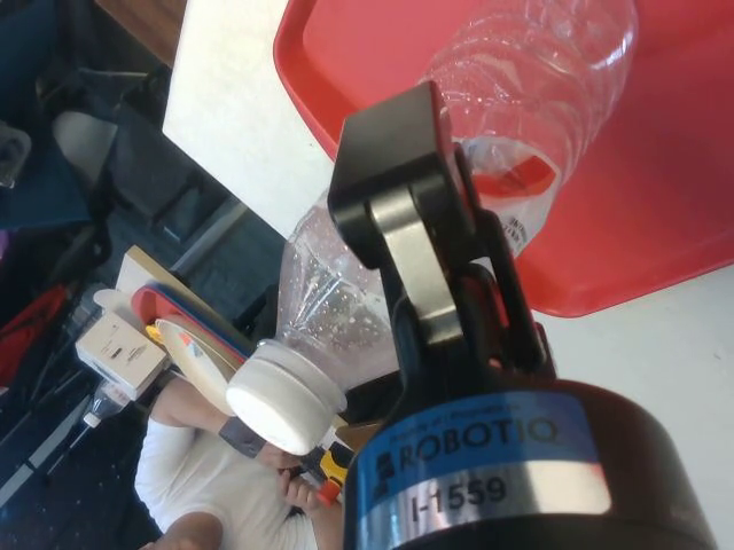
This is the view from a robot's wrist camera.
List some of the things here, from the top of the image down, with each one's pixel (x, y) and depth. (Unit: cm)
red plastic tray: [649, 205], 36.3 cm
red bag: [16, 337], 244.1 cm
white cardboard box: [114, 348], 136.2 cm

